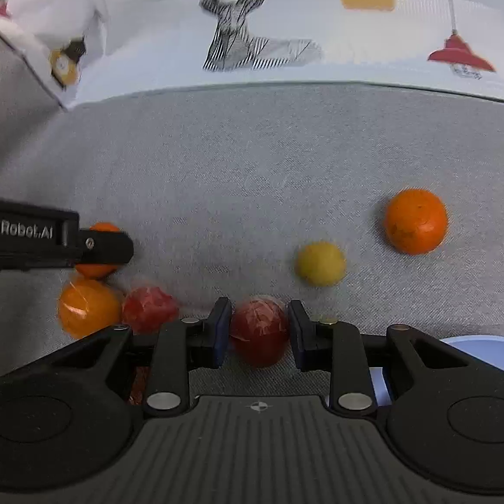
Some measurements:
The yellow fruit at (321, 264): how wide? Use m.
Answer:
0.029 m
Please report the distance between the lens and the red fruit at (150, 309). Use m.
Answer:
0.163 m
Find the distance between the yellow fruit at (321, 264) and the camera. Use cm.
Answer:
17.4 cm
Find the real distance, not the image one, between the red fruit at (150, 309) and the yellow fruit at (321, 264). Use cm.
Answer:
9.5 cm
